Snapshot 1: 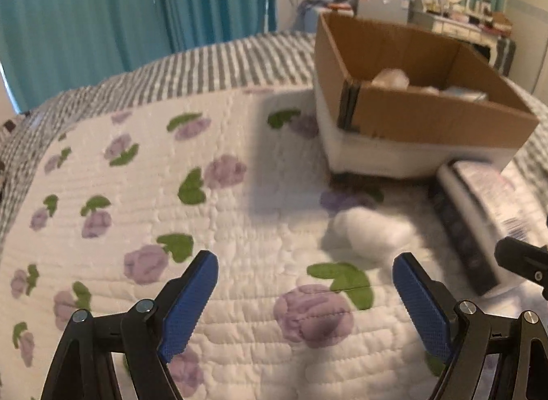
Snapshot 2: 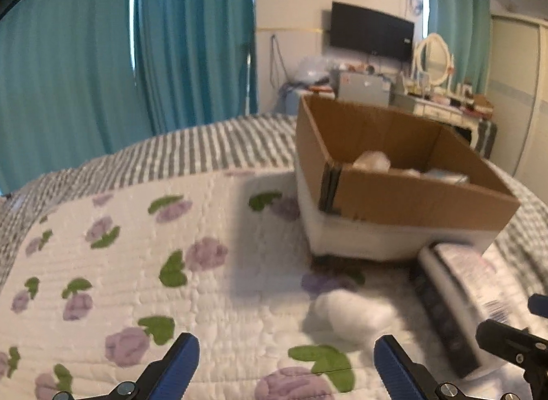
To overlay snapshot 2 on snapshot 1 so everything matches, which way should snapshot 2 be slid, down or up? Up.
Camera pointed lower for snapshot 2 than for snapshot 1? No.
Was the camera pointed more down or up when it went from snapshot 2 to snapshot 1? Down.
